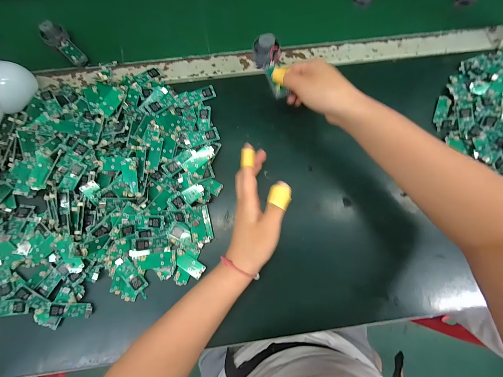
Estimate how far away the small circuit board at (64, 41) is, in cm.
36.1
